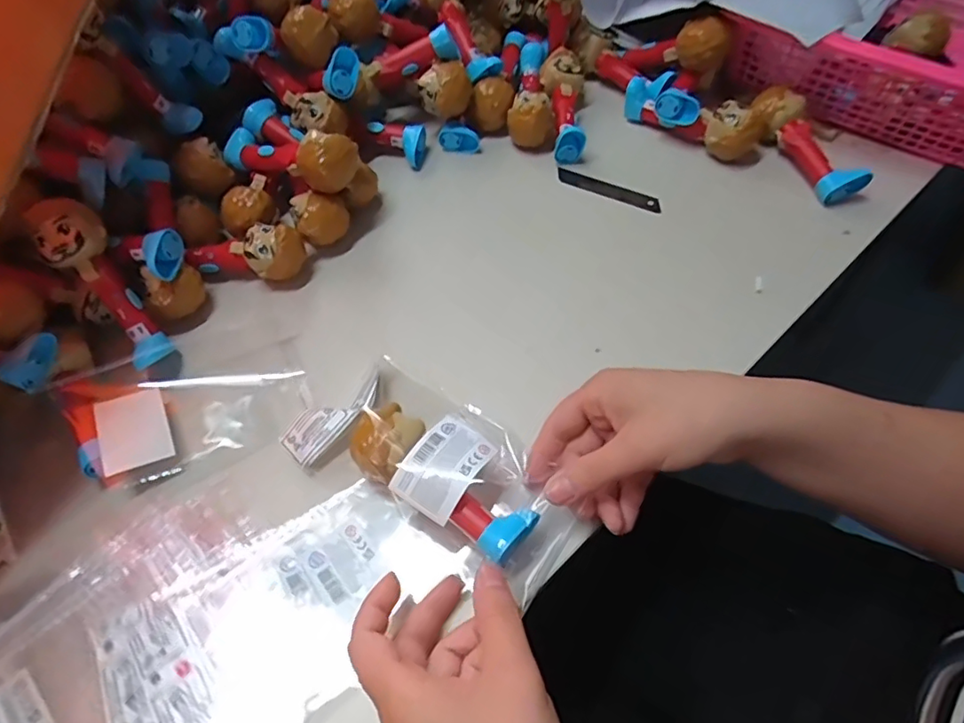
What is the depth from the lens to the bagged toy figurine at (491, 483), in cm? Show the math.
Edge pixels: (377, 364), (568, 558)
Real size across the view ≈ 16.7 cm
Size in pixels = √((568 - 377)² + (558 - 364)²) = 272 px
Focal length ≈ 560 px
Distance from the camera = focal length · real size / size in pixels = 560 · 16.7 / 272 = 34.4 cm
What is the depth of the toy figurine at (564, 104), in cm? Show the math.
Edge pixels: (556, 49), (577, 161)
Real size across the view ≈ 10.8 cm
Size in pixels = √((577 - 556)² + (161 - 49)²) = 114 px
Distance from the camera = focal length · real size / size in pixels = 560 · 10.8 / 114 = 53.1 cm
